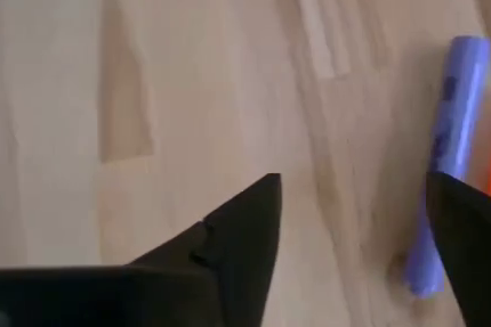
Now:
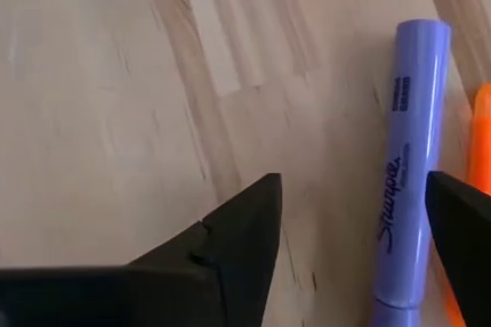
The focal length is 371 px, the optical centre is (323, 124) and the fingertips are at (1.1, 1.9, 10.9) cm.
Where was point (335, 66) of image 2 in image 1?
[402, 65]
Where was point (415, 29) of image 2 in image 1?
[464, 43]
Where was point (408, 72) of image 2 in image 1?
[455, 75]
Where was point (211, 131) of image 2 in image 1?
[311, 106]
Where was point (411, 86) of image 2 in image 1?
[457, 86]
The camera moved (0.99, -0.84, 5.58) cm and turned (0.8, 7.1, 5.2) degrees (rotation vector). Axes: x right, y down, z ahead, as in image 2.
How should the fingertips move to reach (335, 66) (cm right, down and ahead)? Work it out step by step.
Same point in image 1: (402, 65)
Lens distortion: small
With the camera's turn undone = (402, 65) rotated by (-0.8, -7.1, -5.2) degrees = (350, 67)
Parallax in x = 350 - 335 = 15 px
Pixels from centre = 350 - 323 = 27 px
Depth = (focal length * move right - pixels from centre * move ahead) / parallax = (371 * 0.99 - 27 * 5.58) / 15 = (367.29 - 150.66) / 15 = 216.63 / 15 = 14.4 cm
Right of the camera = (x - centre x) * depth / focal length = (335 - 323) * 14.4 / 371 = 0.5 cm
Down from the camera = (y - centre y) * depth / focal length = (66 - 124) * 14.4 / 371 = -2.3 cm
Offset = (right, down, depth) - fingertips = (0.5, -2.3, 14.4) - (1.1, 1.9, 10.9) = (-0.6, -4.2, 3.5) cm
Between the fingers? no
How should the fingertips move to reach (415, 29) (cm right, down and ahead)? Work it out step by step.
Same point in image 1: (464, 43)
Lens distortion: small, but the shift is too small to rely on once the turn is undone
Depth by eye ~ 12.4 cm
Right of the camera = (x - centre x) * depth / focal length = (415 - 323) * 12.4 / 371 = 3.1 cm
Down from the camera = (y - centre y) * depth / focal length = (29 - 124) * 12.4 / 371 = -3.2 cm
Offset = (right, down, depth) - fingertips = (3.1, -3.2, 12.4) - (1.1, 1.9, 10.9) = (2.0, -5.1, 1.5) cm
Between the fingers? no
